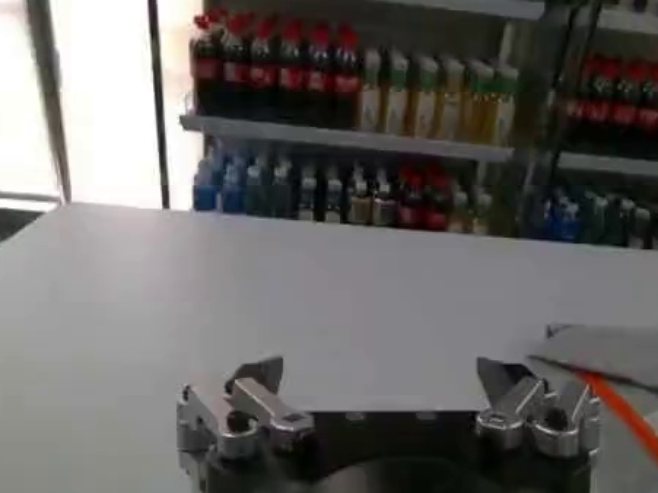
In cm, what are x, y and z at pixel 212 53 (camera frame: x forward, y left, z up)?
(121.8, 29.0, 48.3)

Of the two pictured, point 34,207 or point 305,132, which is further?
point 34,207

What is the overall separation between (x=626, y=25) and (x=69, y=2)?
5.913ft

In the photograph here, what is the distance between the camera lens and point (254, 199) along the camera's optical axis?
4.471 feet

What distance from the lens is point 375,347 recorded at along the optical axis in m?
0.38

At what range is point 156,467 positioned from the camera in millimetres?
273

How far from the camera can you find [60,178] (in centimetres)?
200.2

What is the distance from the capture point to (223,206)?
136.7 centimetres

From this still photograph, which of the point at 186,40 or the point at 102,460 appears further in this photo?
the point at 186,40

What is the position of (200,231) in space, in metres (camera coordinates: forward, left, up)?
(0.539, 0.141, 0.017)

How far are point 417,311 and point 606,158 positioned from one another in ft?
3.69

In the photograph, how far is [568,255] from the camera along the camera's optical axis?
56.2 centimetres

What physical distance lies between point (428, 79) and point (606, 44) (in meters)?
0.69

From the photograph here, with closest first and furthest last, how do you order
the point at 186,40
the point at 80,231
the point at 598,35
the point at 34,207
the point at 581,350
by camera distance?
1. the point at 581,350
2. the point at 80,231
3. the point at 598,35
4. the point at 186,40
5. the point at 34,207

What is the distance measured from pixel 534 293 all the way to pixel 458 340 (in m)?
0.13

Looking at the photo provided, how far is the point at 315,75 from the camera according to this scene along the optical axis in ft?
4.03

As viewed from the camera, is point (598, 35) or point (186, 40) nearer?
point (598, 35)

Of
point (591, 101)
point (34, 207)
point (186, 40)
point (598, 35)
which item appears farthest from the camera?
point (34, 207)

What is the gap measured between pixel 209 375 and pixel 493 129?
1151 millimetres

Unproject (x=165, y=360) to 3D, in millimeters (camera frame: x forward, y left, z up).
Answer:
(350, 117, -82)

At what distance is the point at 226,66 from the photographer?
1.23 metres

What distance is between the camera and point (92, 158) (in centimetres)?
200.9

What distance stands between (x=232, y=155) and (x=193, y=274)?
1075 millimetres
